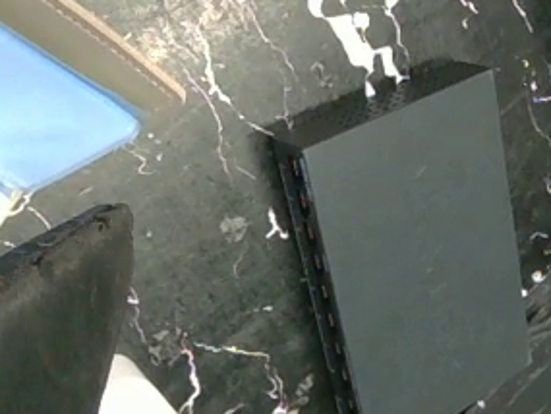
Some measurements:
In the real scene, pixel (190, 339) and pixel (126, 175) are separated by 7.5 centimetres, point to point.
The vector from pixel (542, 117) to pixel (430, 144) has a length of 9.7 centimetres.
The estimated depth of pixel (542, 117) from the camera is 41.1 centimetres.
As the crow flies, pixel (519, 219) to pixel (279, 41) is 17.2 centimetres.
